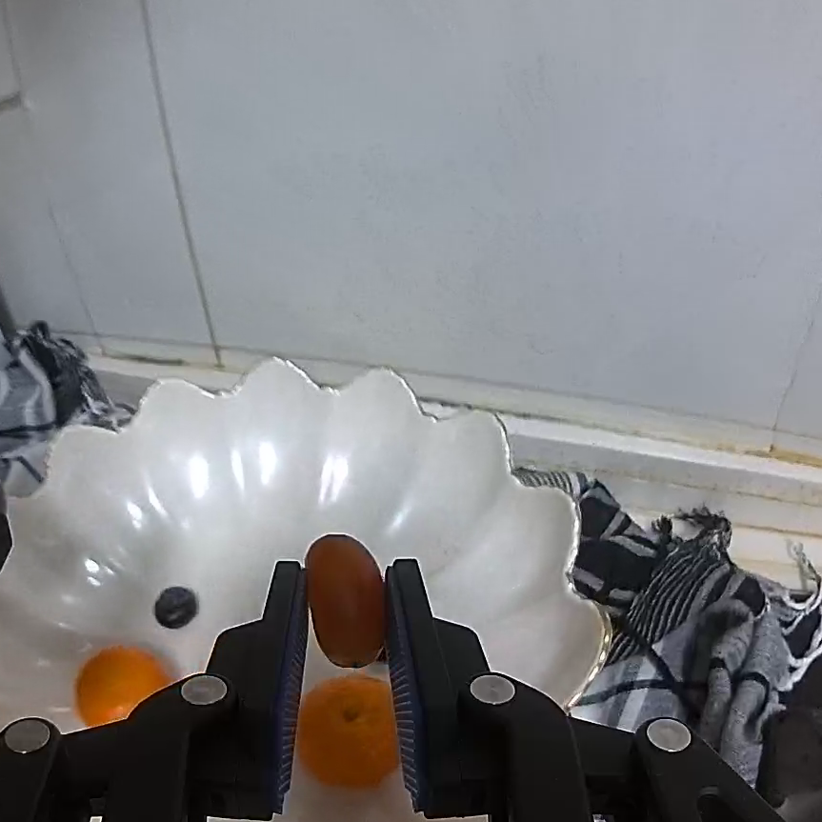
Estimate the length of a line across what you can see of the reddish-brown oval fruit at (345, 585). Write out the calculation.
Actual span ~ 2.9 cm
Opposite edges: (342, 534), (350, 668)
Apparent span = sqrt((350 - 342)**2 + (668 - 534)**2) = 134 px
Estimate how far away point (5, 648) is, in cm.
22.5
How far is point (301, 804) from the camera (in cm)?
20.0
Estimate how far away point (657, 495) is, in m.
0.30
